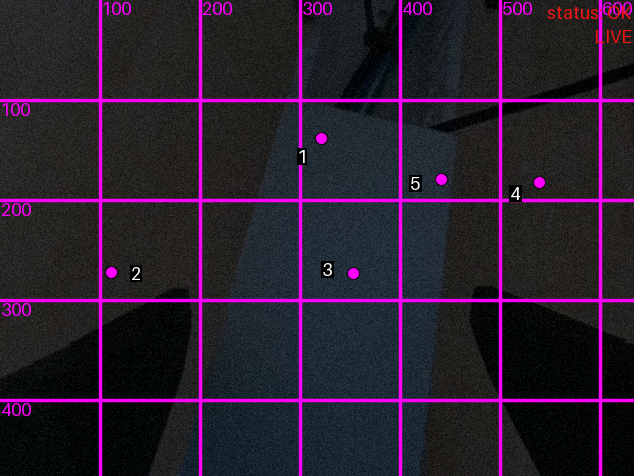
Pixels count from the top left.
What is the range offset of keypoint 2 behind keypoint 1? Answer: 3.2 cm.
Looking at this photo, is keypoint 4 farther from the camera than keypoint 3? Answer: Yes.
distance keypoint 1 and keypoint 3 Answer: 3.8 cm.
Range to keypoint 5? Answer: 11.9 cm.
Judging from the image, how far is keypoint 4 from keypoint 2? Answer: 16.9 cm.
